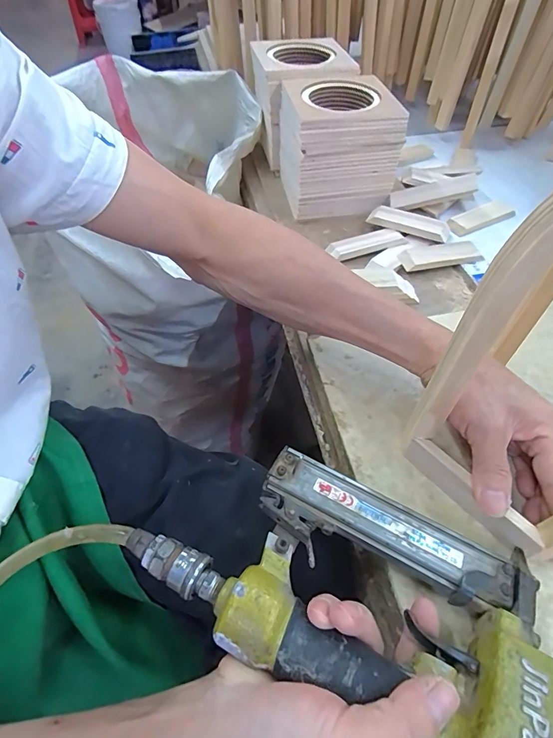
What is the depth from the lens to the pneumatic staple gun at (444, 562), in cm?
21.4
